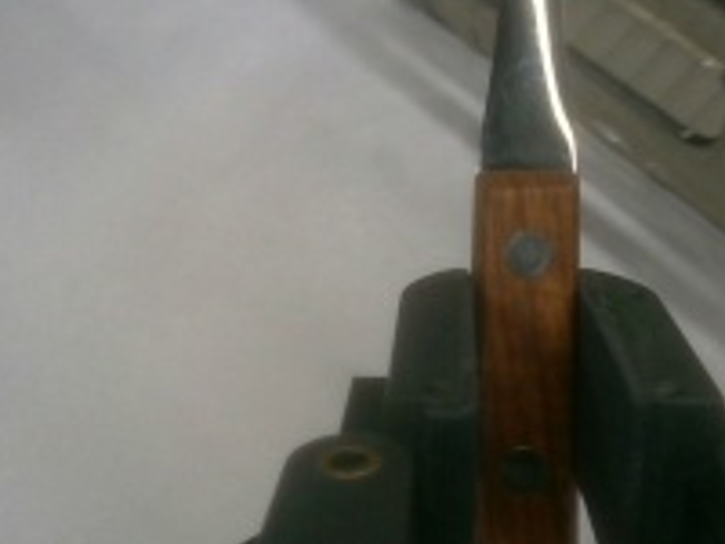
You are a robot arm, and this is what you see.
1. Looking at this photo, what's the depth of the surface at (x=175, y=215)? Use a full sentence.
The photo places the surface at (x=175, y=215) at a depth of 229 millimetres.
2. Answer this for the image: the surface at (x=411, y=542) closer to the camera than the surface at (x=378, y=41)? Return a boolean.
True
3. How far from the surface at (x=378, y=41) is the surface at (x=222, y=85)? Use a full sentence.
distance from the surface at (x=222, y=85) to the surface at (x=378, y=41) is roughly 48 millimetres
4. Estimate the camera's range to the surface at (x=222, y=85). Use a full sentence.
The surface at (x=222, y=85) has a depth from the camera of 241 millimetres.
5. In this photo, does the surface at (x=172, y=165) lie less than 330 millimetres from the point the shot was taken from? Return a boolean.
True
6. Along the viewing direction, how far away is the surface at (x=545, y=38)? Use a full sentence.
Looking through the camera, the surface at (x=545, y=38) is about 89 millimetres away.
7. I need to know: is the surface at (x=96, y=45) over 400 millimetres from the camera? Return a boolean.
False
